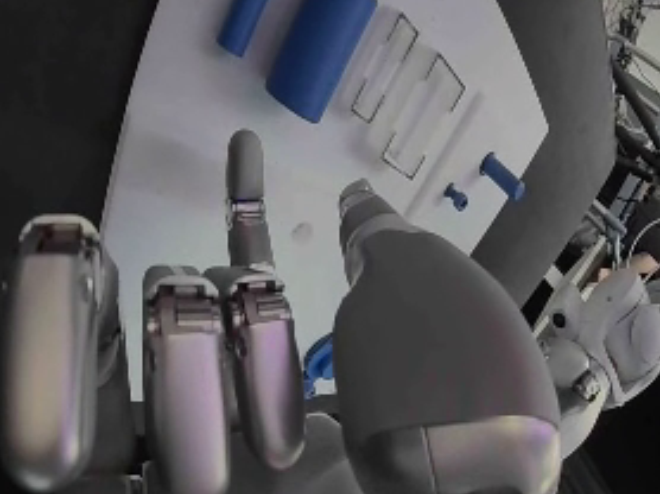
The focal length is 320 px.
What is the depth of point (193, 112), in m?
0.159
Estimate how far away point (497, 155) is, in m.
0.278
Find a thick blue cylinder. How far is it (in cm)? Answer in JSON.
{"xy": [335, 10], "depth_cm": 13.2}
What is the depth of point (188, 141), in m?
0.166
